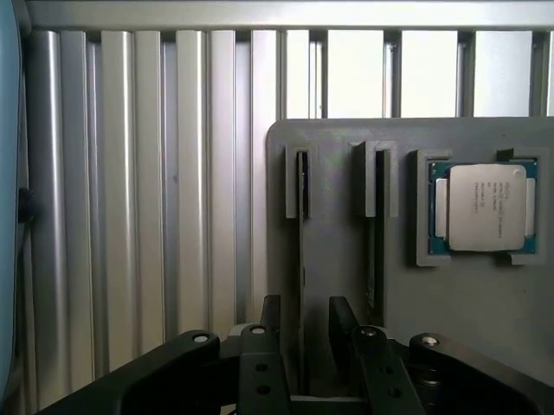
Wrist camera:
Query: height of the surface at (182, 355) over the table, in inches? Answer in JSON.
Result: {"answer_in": 3.8}
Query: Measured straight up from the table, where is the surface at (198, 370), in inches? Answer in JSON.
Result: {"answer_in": 3.7}
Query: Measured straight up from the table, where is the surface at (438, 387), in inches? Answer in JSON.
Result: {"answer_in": 3.7}
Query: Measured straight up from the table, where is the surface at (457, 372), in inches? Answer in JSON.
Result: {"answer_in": 3.9}
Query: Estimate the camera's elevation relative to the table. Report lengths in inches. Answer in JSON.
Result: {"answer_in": 7.4}
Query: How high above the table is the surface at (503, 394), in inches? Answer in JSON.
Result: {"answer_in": 4.3}
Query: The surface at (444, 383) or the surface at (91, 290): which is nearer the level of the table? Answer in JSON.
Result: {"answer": "surface at (91, 290)"}
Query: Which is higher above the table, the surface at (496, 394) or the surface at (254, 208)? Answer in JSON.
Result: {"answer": "surface at (496, 394)"}
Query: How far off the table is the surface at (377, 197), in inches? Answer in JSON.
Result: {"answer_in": 1.1}
